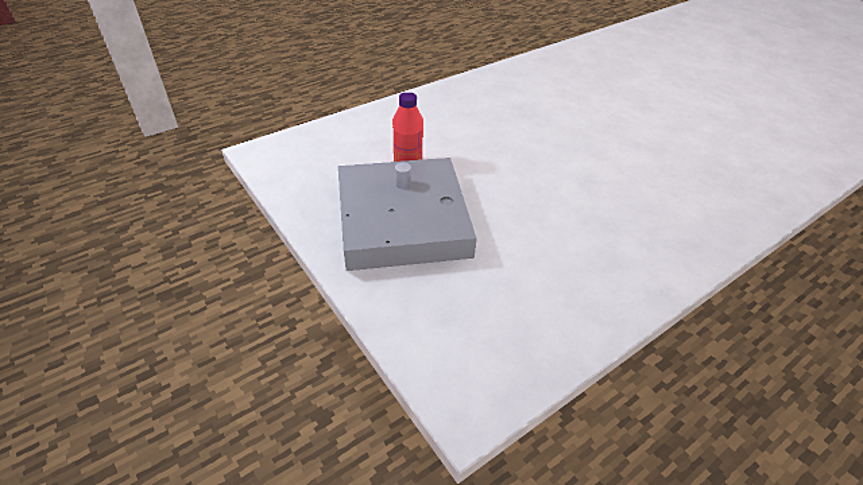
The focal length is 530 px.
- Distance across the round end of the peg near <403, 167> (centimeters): 2.5 cm
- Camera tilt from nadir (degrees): 45 degrees
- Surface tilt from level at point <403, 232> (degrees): 0 degrees
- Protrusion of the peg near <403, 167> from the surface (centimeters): 3.5 cm
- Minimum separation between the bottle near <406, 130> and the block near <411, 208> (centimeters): 1.5 cm
